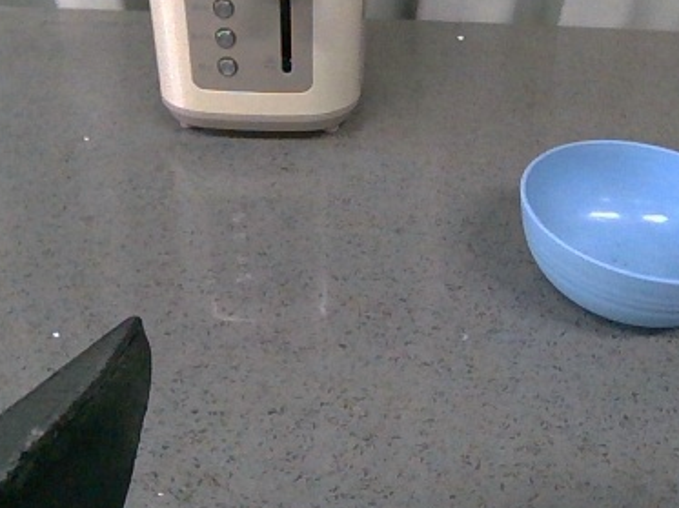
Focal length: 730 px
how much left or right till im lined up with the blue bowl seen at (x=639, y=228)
Right: 15.0 cm.
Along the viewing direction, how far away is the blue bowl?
43.9 cm.
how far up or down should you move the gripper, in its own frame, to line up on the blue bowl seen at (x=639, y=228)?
Down: 16.9 cm.
